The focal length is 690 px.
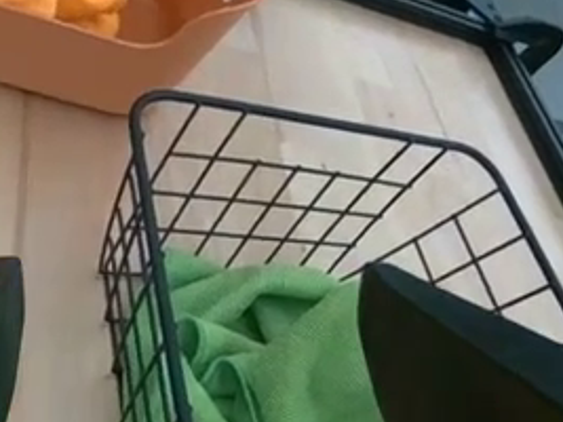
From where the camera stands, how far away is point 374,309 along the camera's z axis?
0.106 m

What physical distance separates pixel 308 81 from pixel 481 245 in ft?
0.607

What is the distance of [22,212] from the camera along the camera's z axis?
363 millimetres

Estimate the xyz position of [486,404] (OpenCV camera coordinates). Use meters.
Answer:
(0.021, 0.021, 0.082)

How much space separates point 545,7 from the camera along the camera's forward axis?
3.228 metres

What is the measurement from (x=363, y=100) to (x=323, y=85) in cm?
4.0

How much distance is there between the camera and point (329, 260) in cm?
47.5

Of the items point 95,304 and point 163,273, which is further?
point 95,304

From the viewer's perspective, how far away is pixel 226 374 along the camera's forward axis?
1.099ft

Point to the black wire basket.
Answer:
[298,184]

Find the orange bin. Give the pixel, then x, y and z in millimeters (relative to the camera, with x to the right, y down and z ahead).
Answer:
(5,36), at (-153, -97, 355)

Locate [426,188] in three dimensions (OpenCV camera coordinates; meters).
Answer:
(0.111, -0.019, 0.579)

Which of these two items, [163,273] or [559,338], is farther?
[559,338]

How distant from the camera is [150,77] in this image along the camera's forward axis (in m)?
0.402

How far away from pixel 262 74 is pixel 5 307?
1.576 ft

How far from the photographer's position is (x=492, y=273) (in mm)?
562

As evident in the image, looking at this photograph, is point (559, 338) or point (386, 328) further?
point (559, 338)

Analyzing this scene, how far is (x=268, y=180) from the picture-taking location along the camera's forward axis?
0.485m
